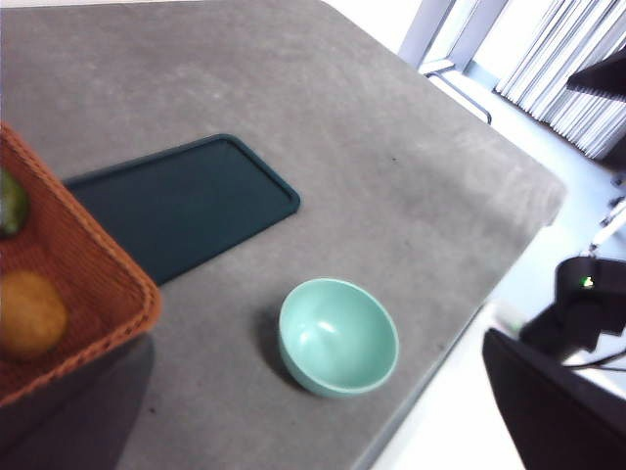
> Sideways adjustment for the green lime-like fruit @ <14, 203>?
Left: 0.270 m.
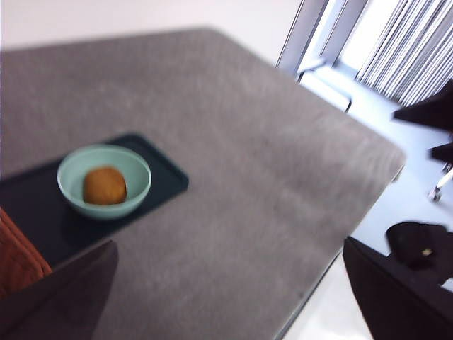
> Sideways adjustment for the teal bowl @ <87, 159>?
Left: 0.216 m.
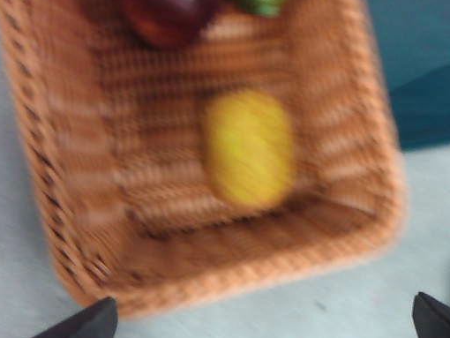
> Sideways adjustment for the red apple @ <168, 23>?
Left: 0.056 m.
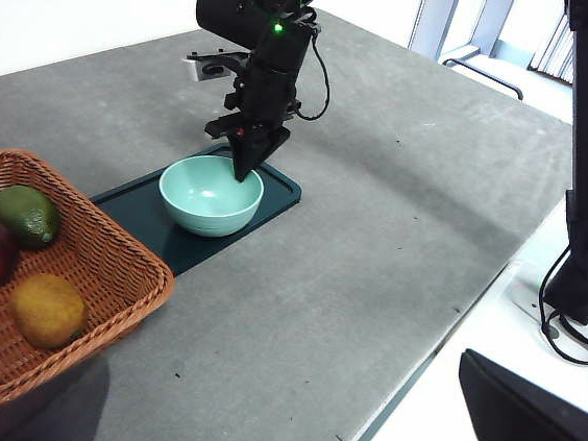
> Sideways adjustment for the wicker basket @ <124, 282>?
Left: 0.164 m.
